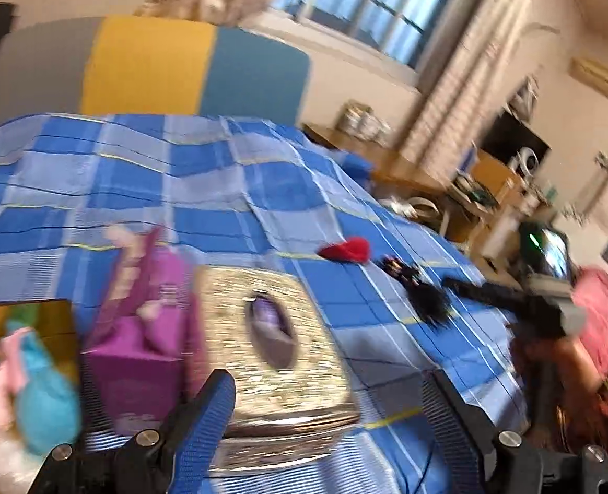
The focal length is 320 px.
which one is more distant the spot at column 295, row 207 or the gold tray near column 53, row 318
spot at column 295, row 207

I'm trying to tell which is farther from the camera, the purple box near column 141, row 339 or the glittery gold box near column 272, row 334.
glittery gold box

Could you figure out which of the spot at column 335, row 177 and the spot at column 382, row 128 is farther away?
spot at column 382, row 128

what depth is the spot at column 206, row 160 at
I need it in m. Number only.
0.749

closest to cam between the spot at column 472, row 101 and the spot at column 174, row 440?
spot at column 174, row 440

